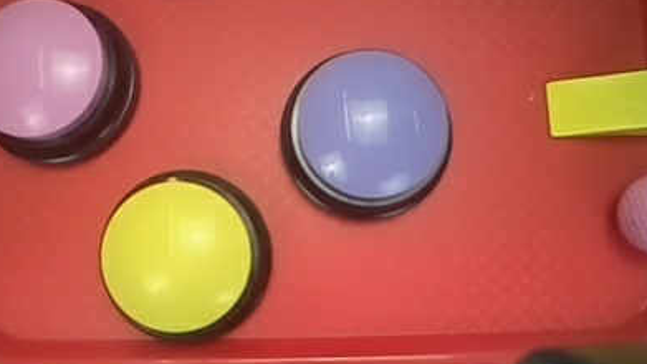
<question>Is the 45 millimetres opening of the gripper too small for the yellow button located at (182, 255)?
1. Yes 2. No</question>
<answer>1</answer>
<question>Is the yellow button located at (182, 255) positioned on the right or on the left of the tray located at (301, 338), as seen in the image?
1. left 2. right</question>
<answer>1</answer>
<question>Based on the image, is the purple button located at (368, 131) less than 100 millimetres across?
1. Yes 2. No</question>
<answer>1</answer>
